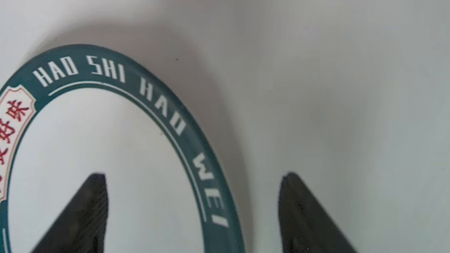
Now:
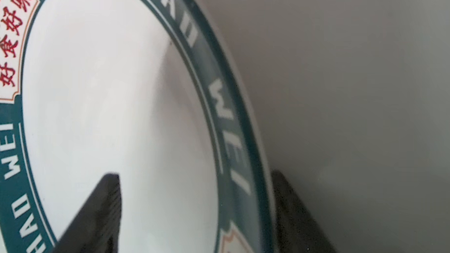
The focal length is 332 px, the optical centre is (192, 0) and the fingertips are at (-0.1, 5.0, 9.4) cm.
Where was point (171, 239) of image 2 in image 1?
out of view
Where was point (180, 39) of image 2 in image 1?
[169, 130]
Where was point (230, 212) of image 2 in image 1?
[213, 247]
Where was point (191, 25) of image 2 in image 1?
[180, 120]
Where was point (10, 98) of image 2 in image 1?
out of view
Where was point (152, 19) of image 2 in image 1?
[145, 118]
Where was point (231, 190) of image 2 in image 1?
[214, 230]
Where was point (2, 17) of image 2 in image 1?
out of view
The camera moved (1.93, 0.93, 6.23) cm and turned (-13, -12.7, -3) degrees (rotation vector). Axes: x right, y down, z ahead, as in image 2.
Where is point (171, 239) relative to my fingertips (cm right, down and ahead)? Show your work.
In image 1: out of view, so can't triangulate
Depth ≈ 11.8 cm
Right of the camera ≈ -0.8 cm
Down from the camera ≈ 8.0 cm
Offset = (right, down, depth) − fingertips = (-0.8, 8.0, 11.8) − (-0.1, 5.0, 9.4) = (-0.7, 3.0, 2.4) cm
Between the fingers? no
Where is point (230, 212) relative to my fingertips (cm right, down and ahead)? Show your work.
In image 1: (213, 247)
Lens distortion: small, but non-square pixels can throw off triangulation
Depth ≈ 9.2 cm
Right of the camera ≈ 1.1 cm
Down from the camera ≈ 5.5 cm
Offset = (right, down, depth) − fingertips = (1.1, 5.5, 9.2) − (-0.1, 5.0, 9.4) = (1.2, 0.5, -0.2) cm
Between the fingers? yes
